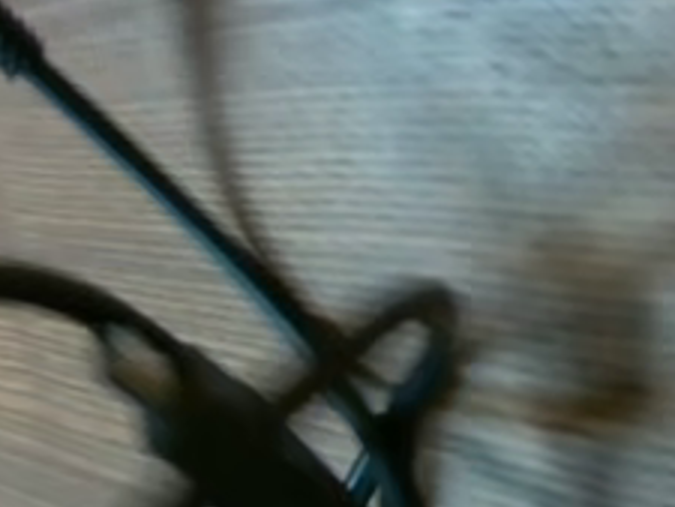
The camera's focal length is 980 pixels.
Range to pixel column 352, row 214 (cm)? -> It's 16.7 cm away.
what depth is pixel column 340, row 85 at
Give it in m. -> Looks like 0.163 m.
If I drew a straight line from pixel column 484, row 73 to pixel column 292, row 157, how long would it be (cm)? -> They're about 4.4 cm apart.
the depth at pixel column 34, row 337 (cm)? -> The camera is 25.1 cm from pixel column 34, row 337.
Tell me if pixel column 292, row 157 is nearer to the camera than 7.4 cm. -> No
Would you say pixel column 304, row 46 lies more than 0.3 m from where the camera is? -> No
